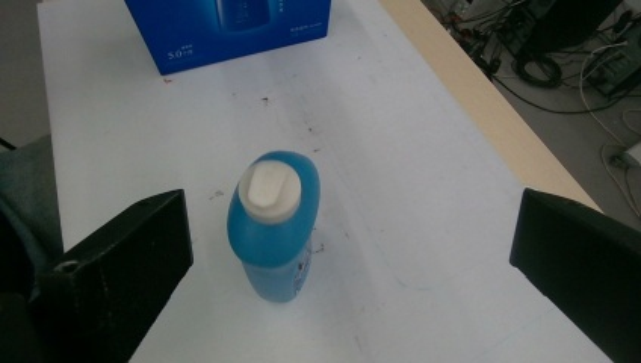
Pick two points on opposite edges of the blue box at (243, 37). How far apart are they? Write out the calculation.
Real size ≈ 24.3 cm
Edge pixels: (142, 37), (322, 37)
Size in pixels = 322 − 142 = 180 px
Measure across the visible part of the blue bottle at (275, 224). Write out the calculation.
Real size ≈ 4.7 cm
Edge pixels: (229, 218), (310, 230)
Size in pixels = √((310 − 229)² + (230 − 218)²) = 82 px
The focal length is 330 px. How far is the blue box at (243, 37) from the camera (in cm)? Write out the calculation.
Depth = focal length × real size ÷ size in pixels = 330 × 24.3 ÷ 180 = 44.5 cm
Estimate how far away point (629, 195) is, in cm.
121.0
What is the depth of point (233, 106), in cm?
42.8
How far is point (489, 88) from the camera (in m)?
0.492
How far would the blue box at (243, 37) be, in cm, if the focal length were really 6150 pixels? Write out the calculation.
Depth = focal length × real size ÷ size in pixels = 6150 × 24.3 ÷ 180 = 830.2 cm
